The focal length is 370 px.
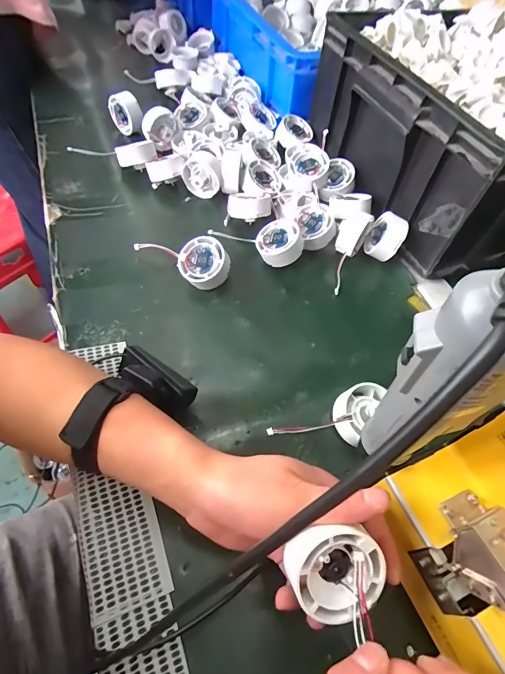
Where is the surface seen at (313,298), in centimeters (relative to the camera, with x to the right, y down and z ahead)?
(7.1, -4.6, 43.8)

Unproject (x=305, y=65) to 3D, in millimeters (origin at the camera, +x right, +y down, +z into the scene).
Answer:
(77, -396, 544)

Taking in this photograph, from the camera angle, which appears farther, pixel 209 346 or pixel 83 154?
pixel 83 154

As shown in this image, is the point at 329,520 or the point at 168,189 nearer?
the point at 329,520

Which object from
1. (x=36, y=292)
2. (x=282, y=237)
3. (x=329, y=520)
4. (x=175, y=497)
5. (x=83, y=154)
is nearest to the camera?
(x=329, y=520)

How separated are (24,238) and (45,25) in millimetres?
417

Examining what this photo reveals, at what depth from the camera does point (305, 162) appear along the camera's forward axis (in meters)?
0.505

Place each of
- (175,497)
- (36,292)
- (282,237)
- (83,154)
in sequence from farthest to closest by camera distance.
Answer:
(36,292)
(83,154)
(282,237)
(175,497)

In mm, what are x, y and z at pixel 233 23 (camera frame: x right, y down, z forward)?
(-37, -598, 713)

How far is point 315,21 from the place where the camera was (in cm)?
71.8

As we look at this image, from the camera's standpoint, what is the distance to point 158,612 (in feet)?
0.858

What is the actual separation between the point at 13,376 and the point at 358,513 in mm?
256

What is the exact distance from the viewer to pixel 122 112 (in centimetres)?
59.0

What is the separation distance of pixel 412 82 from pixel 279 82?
0.272m

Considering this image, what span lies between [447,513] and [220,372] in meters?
0.222

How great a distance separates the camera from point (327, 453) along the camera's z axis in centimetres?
33.8

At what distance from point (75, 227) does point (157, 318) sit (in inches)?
7.35

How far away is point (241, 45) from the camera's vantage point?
0.717m

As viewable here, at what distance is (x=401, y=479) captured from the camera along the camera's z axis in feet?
0.816

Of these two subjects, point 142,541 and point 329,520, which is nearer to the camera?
point 329,520

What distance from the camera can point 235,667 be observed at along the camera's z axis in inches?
9.89

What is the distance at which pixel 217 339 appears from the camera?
0.401 meters

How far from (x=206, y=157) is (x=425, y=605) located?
0.524 meters
